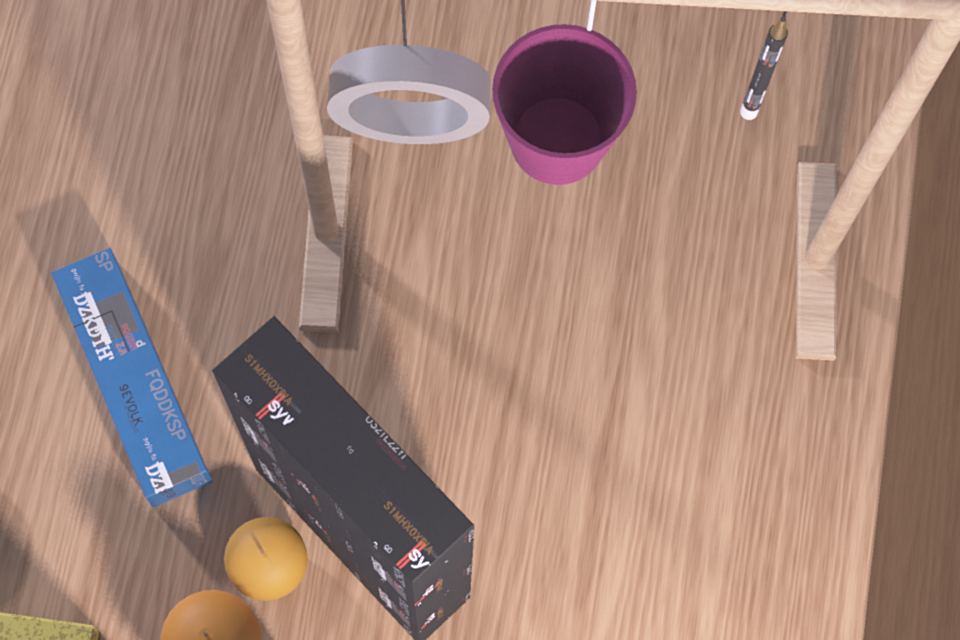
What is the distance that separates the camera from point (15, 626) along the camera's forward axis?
4.752 feet

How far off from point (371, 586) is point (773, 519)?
12.27 inches

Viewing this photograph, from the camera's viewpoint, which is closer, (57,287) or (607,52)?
(607,52)

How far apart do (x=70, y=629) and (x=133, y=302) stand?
0.249 meters

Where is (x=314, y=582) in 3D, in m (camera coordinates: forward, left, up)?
(1.487, 0.124, -0.197)

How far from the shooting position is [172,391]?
1.488 meters

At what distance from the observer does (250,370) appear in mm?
1228

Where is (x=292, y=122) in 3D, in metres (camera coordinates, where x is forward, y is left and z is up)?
(1.326, 0.125, 0.132)

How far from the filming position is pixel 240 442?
151.7cm

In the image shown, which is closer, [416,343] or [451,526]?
[451,526]

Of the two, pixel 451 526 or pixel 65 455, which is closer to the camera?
pixel 451 526

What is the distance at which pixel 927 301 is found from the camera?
252.9 cm

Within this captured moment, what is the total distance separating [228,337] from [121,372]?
9.3 cm

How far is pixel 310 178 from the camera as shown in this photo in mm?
1417

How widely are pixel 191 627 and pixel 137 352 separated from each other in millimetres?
218

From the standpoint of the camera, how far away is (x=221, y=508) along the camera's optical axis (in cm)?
150.2

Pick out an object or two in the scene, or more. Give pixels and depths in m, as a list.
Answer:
- marker [764, 69]: 1.204 m
- cup [563, 100]: 1.243 m

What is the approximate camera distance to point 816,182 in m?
1.571
